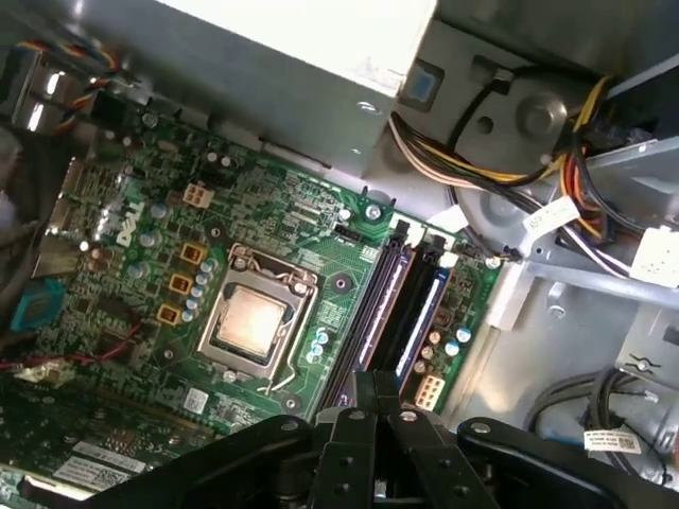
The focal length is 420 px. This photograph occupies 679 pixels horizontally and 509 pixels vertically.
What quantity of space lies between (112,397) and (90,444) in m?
0.04

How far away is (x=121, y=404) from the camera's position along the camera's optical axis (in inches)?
9.07

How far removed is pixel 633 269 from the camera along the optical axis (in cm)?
14.0

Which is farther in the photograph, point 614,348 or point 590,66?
point 614,348

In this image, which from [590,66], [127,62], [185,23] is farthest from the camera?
[590,66]

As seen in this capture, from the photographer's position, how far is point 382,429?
0.12 m

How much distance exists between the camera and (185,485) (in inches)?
3.26

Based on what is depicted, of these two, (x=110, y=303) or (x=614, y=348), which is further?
(x=614, y=348)

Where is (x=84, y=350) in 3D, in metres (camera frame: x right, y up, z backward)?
(-0.147, -0.053, -0.239)

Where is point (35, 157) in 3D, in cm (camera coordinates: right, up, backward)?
(-11.8, 4.0, -16.1)

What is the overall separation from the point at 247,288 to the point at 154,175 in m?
0.08

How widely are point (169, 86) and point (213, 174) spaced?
2.05 inches

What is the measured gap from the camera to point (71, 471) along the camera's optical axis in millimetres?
175

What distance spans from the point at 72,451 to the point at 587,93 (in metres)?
0.32

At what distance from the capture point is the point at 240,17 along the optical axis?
0.09 meters

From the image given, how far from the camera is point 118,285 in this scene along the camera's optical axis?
0.24 metres

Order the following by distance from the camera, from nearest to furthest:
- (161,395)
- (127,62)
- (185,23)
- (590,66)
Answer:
(185,23) < (127,62) < (590,66) < (161,395)

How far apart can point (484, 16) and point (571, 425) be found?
245 millimetres

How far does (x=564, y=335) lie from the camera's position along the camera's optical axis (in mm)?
256

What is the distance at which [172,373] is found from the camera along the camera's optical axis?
0.24 metres

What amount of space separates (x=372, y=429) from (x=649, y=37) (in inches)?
7.60

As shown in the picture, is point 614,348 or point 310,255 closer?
point 310,255

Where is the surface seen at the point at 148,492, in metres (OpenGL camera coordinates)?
(-0.037, -0.045, -0.080)
